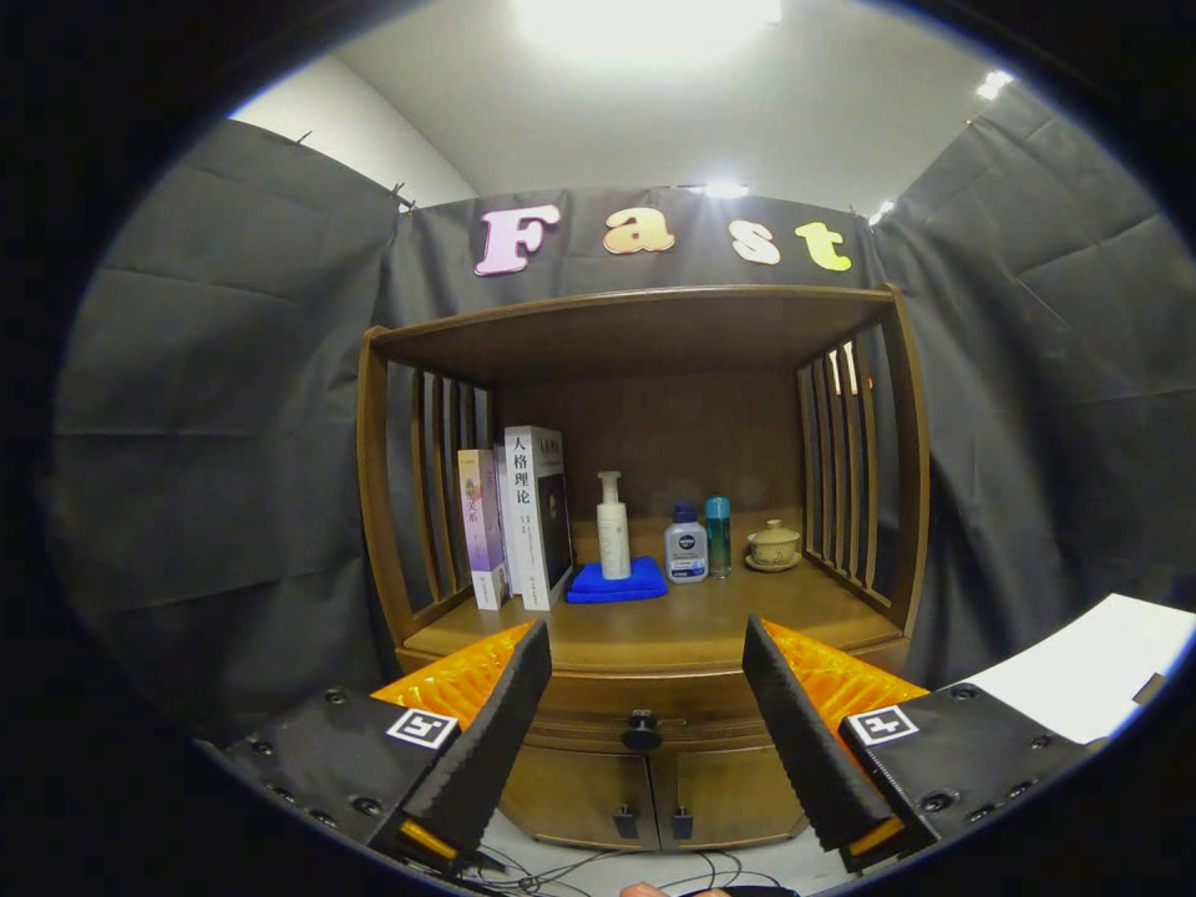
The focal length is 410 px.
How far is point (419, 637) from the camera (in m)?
0.36
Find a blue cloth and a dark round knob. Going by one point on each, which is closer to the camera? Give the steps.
Blue cloth: pixel (596, 589), depth ≈ 50.5 cm
Dark round knob: pixel (639, 736), depth ≈ 28.8 cm
Comparison: 28.8 < 50.5
Closer to the camera: dark round knob
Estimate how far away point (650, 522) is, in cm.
67.6
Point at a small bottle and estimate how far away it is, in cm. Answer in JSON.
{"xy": [684, 533], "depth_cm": 55.7}
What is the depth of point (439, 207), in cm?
108.7
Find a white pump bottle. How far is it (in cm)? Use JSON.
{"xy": [612, 512], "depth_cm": 56.8}
